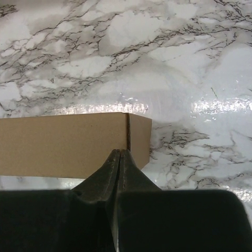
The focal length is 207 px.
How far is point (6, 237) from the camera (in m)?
0.030
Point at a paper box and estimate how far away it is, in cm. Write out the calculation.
Pixel: (44, 144)
Opposite edges: (54, 116), (57, 176)
Size in pixels = sqrt((57 - 54)^2 + (176 - 116)^2) = 60 px
Physical size: about 4.9 cm
Distance from the camera = focal length * physical size / size in pixels = 207 * 4.9 / 60 = 16.9 cm
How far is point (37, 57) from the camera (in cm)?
28.0
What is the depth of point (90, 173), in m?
0.158
